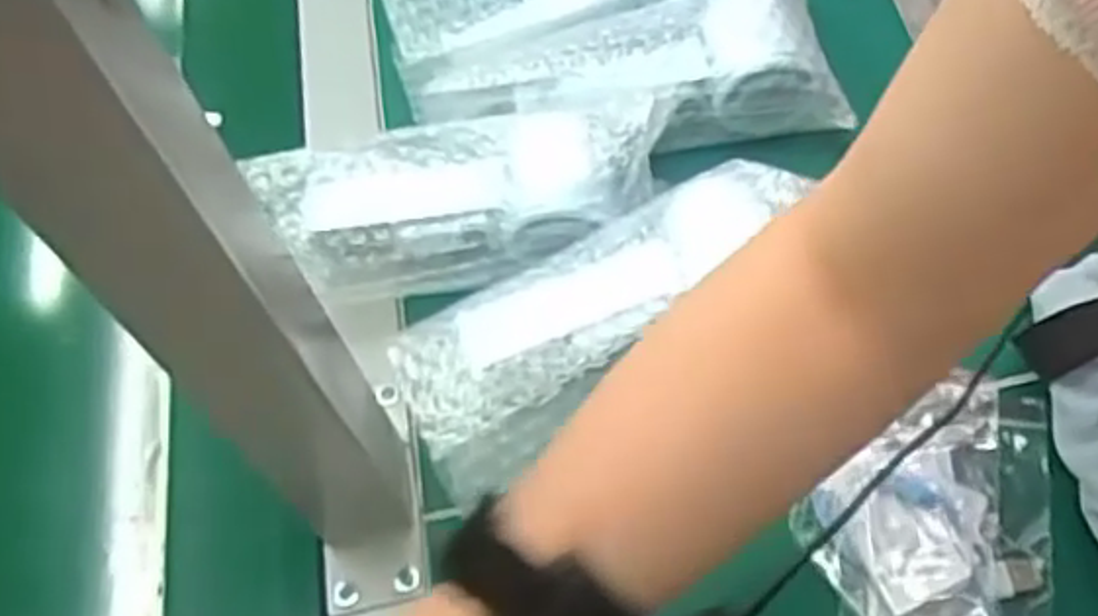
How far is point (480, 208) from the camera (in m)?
0.506
